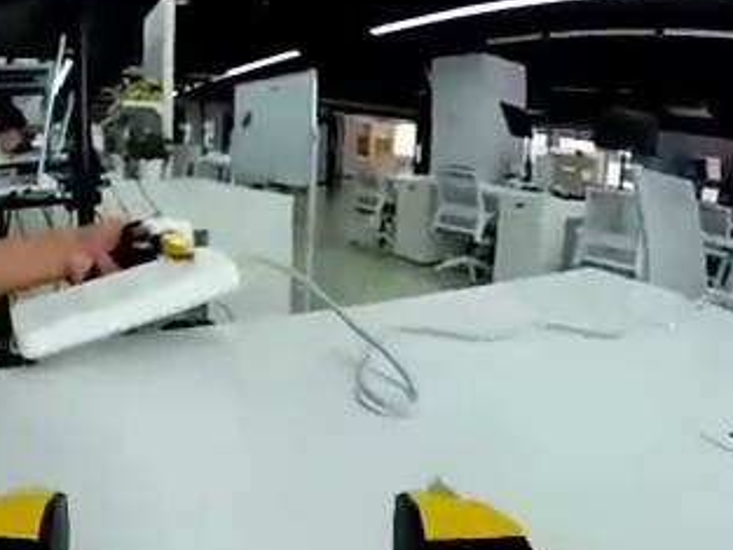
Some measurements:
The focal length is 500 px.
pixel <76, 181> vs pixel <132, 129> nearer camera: pixel <76, 181>
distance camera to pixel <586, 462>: 0.33 meters
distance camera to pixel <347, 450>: 0.33 meters
